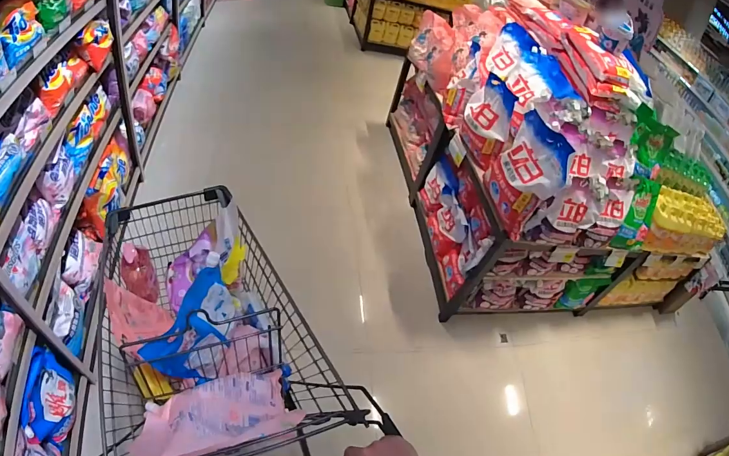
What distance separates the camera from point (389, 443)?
528 millimetres

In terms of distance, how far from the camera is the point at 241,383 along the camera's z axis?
2.437 ft

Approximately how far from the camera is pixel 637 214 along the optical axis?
156.9 cm

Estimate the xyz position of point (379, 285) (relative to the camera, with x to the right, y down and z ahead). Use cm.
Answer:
(7.6, 28.2, 195.3)

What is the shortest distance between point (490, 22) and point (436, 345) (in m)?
1.754

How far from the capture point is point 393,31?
12.528 ft

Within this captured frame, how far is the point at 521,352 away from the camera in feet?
6.581

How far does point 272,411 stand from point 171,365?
0.744ft

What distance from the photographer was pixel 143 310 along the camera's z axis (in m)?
0.908

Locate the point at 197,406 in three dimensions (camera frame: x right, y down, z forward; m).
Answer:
(-0.297, 0.325, 0.623)

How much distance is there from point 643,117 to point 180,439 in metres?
2.035

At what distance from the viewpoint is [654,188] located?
1.541 meters

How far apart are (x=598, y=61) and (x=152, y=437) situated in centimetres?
190.6

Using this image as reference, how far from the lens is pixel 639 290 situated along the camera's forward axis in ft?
7.208

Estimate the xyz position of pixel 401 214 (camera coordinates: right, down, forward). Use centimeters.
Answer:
(21.8, -7.8, 234.8)

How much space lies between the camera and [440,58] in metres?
1.950
